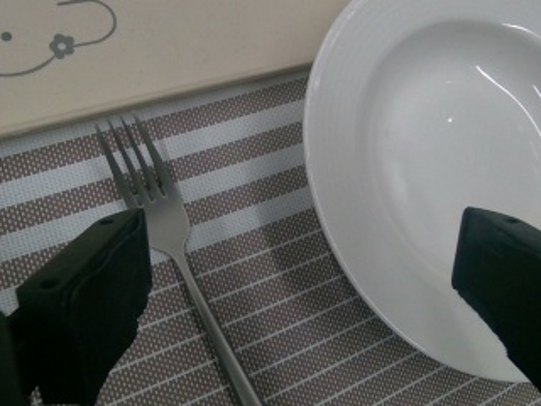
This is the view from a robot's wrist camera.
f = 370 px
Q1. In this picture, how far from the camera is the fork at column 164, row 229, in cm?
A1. 17.0 centimeters.

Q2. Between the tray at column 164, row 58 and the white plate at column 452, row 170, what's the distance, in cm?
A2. That's roughly 16.5 centimeters.

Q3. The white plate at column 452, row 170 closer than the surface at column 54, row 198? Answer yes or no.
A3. No.

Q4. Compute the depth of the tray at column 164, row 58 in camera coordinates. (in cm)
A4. It's about 18.4 centimeters away.

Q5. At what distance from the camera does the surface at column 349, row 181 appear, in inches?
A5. Depth: 6.5 inches.

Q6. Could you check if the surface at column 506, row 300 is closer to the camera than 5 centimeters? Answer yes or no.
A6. No.

